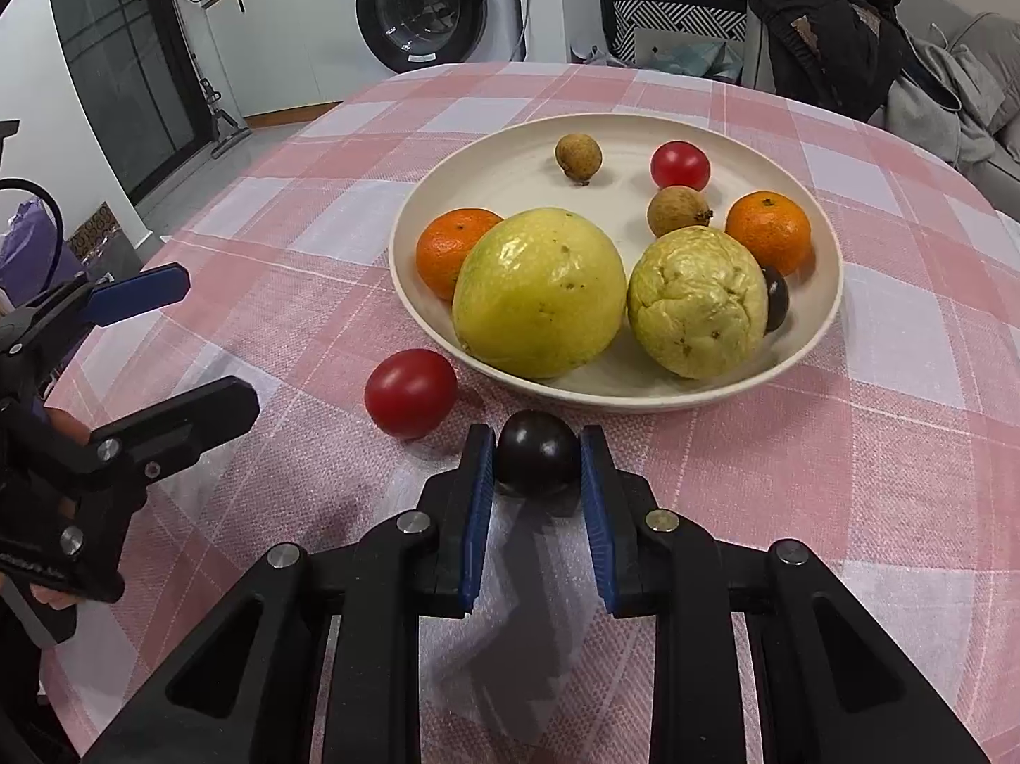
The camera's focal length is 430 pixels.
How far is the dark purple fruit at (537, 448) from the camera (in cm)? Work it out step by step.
Actual span ≈ 2.4 cm
Edge pixels: (537, 411), (537, 496)
Apparent span = 496 - 411 = 85 px
Distance = focal length · actual span / apparent span = 430 · 2.4 / 85 = 12.1 cm
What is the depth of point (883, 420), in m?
0.126
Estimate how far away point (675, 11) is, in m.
1.185
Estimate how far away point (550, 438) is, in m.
0.114
